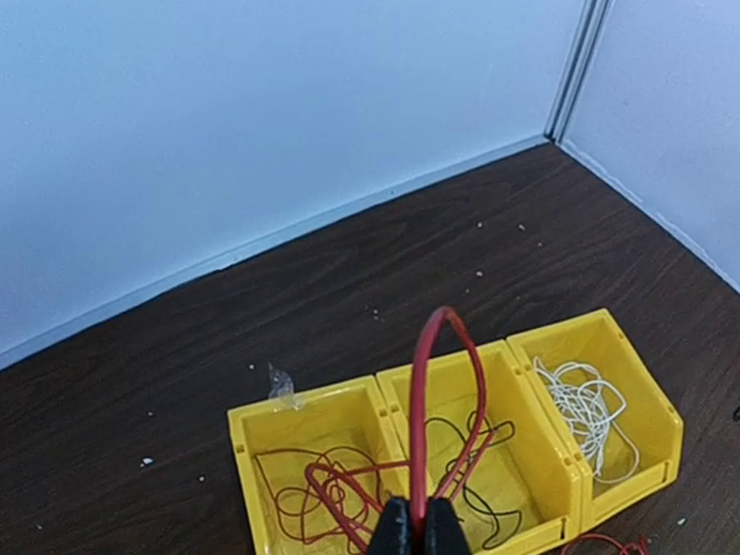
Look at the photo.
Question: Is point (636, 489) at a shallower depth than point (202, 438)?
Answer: yep

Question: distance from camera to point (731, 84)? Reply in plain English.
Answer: Seen from the camera, point (731, 84) lies at a depth of 52.5 centimetres.

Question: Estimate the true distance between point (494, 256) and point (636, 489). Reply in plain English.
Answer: The 3D distance between point (494, 256) and point (636, 489) comes to 32.4 centimetres.

